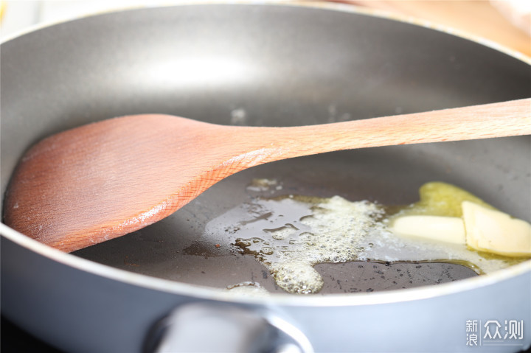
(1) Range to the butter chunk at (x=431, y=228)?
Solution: 34.0 centimeters.
